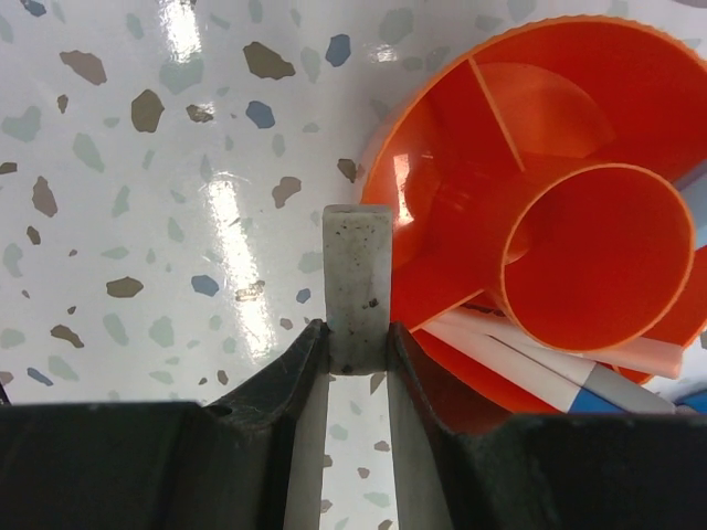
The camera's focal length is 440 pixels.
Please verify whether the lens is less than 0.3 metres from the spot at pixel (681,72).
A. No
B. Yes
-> B. Yes
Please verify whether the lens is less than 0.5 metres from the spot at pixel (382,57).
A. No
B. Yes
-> B. Yes
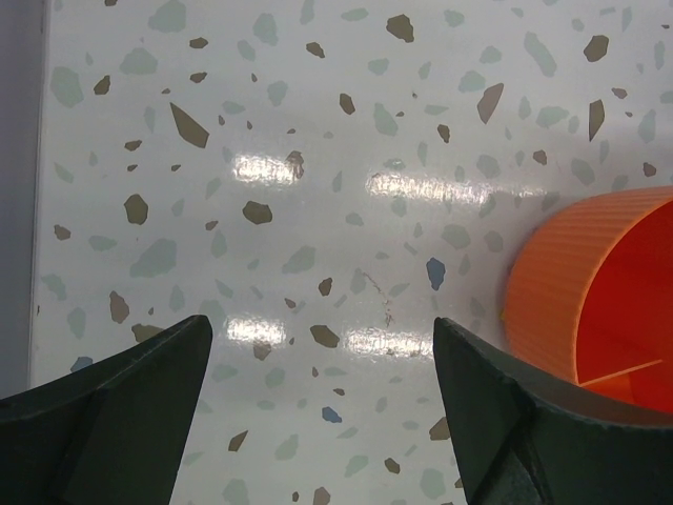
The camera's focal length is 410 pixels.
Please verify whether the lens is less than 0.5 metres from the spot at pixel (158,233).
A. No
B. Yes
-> B. Yes
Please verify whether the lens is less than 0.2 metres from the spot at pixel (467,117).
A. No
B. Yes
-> A. No
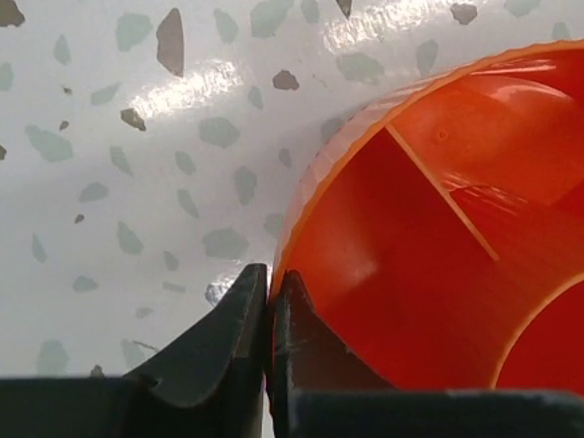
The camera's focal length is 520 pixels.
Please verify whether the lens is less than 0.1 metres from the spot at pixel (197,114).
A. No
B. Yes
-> A. No
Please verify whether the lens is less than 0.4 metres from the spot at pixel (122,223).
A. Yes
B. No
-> A. Yes
